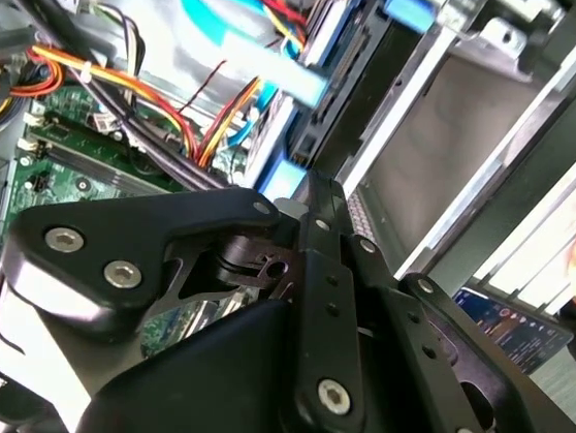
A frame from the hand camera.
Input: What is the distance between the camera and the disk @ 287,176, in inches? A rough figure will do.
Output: Roughly 7 inches from the viewpoint.
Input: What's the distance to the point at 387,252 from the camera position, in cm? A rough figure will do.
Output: 24 centimetres or so.
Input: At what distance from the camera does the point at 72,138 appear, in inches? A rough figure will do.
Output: I'd estimate 11 inches.
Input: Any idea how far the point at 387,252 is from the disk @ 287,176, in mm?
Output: Somewhere around 98 millimetres.
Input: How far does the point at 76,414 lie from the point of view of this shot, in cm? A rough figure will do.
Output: Approximately 7 centimetres.
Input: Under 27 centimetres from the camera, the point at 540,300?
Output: No
